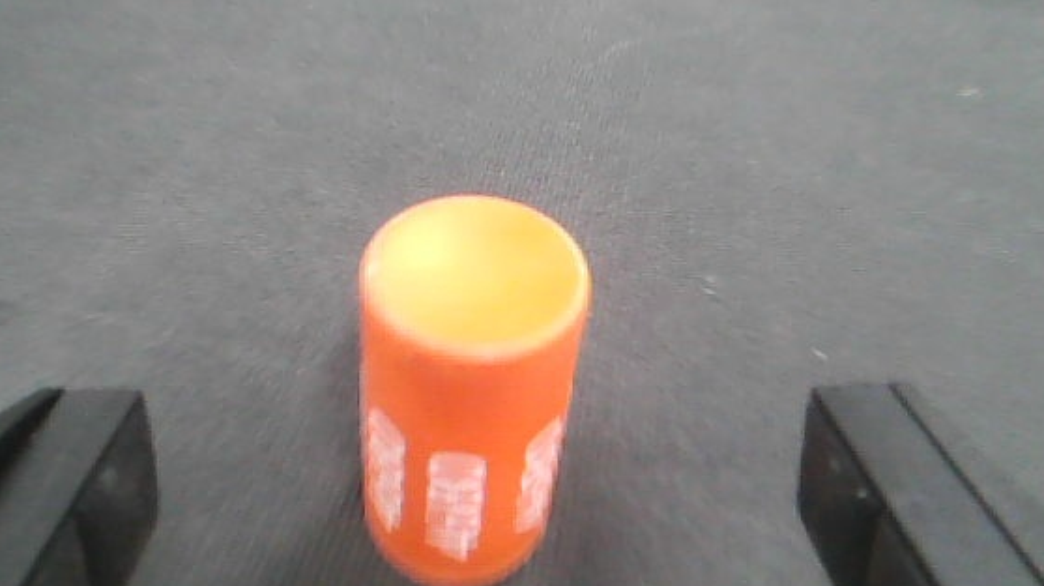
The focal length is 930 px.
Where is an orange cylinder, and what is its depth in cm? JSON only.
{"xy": [474, 281], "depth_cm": 16.7}
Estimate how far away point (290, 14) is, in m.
0.38
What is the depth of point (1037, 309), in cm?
29.1
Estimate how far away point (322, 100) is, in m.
0.34
